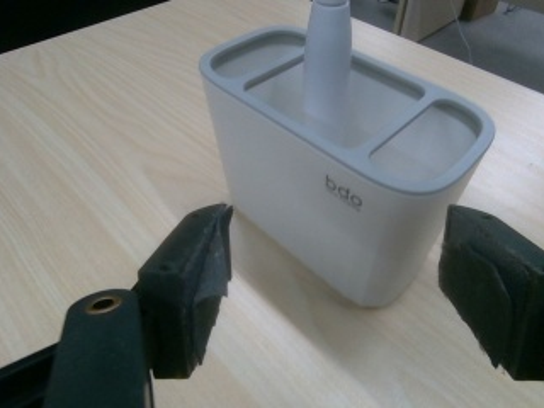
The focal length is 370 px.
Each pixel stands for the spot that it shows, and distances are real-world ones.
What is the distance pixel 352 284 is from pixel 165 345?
0.155 meters

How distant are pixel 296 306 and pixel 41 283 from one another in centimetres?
16.5

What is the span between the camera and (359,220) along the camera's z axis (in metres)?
0.163

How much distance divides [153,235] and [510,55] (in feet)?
6.662

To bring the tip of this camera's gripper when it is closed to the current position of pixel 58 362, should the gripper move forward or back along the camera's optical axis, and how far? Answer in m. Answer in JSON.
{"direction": "back", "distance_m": 0.057}

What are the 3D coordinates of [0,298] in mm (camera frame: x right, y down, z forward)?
(-168, 59, 244)

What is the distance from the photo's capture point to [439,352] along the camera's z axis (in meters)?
0.207

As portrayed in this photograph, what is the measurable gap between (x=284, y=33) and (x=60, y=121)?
0.791ft

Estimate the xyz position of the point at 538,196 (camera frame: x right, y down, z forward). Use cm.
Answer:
(21.3, -0.6, 27.8)

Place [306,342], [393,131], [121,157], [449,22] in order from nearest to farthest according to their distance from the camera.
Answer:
1. [393,131]
2. [306,342]
3. [121,157]
4. [449,22]

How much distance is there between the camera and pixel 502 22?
190.2 cm

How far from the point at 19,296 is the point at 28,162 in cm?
12.9

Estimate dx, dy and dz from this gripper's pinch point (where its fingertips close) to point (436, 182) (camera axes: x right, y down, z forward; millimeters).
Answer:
(45, -15, 26)

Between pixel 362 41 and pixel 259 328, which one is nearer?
pixel 259 328

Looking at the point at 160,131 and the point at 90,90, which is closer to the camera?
the point at 160,131

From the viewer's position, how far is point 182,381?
0.682ft

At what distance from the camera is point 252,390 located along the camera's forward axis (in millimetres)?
201

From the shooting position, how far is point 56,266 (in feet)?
0.842

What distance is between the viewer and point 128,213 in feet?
0.928

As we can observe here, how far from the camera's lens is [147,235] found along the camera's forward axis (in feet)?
0.884

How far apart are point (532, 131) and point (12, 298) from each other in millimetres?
437

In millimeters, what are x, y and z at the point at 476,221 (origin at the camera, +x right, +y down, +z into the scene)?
(47, 4, 81)

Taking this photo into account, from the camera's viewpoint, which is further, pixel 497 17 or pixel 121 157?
pixel 497 17

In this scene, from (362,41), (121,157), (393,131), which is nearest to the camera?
(393,131)

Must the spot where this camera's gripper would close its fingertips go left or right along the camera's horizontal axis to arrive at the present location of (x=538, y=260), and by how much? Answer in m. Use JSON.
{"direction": "right", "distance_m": 0.032}

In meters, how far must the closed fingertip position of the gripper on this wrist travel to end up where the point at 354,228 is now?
0.063

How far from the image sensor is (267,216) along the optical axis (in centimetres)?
24.2
